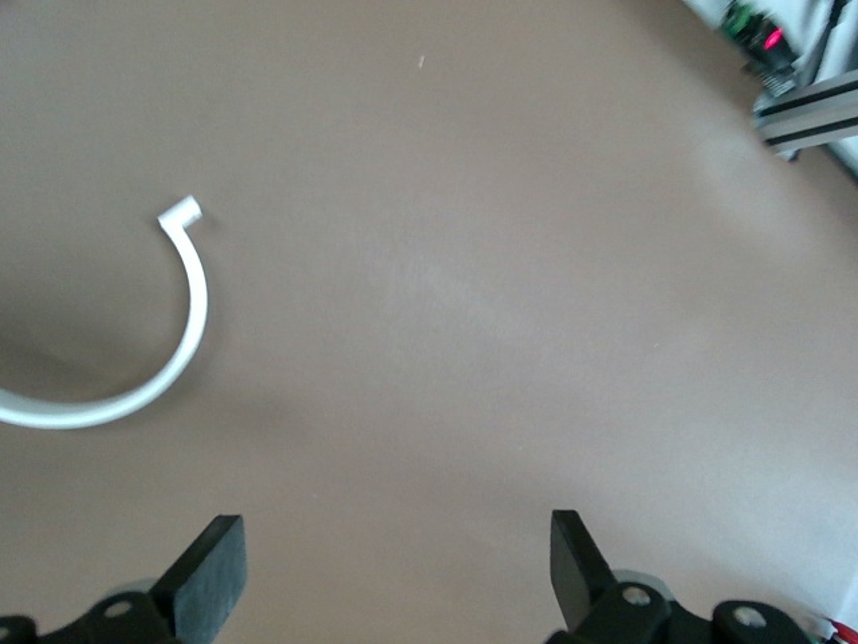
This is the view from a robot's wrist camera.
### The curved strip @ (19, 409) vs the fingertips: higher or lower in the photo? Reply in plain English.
In the photo, the curved strip @ (19, 409) appears higher than the fingertips.

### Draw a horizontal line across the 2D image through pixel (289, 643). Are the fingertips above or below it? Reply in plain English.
In the 2D image, the fingertips are above pixel (289, 643).

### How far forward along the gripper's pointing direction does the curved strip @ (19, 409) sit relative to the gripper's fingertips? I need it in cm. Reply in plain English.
Only counting the approach direction, the curved strip @ (19, 409) is forward of the fingertip plane by 15.4 cm.

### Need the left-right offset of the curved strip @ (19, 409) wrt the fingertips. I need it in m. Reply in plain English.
With respect to the gripper tips, the lateral displacement of the curved strip @ (19, 409) is 0.246 m left.

